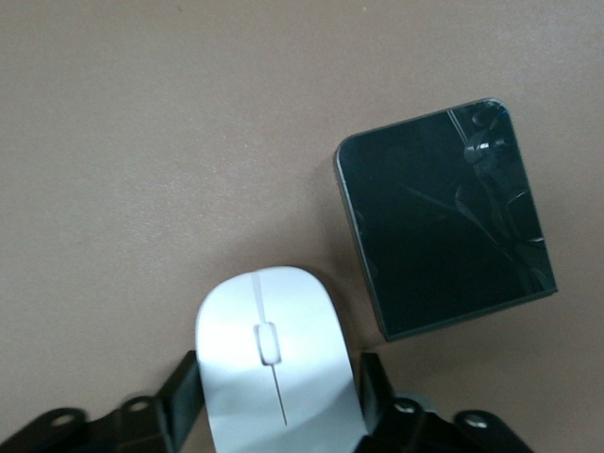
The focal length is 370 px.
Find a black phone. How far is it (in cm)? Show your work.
Location: (444, 222)
Opposite edges: (415, 118), (471, 318)
Apparent size = sqrt((471 - 415)^2 + (318 - 118)^2) = 208 px
True size: about 8.1 cm
Distance = focal length * true size / apparent size = 370 * 8.1 / 208 = 14.4 cm
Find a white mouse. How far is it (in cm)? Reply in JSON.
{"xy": [268, 358], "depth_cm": 13.7}
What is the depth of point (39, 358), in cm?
15.8
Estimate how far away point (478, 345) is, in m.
0.161
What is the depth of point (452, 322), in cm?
14.4
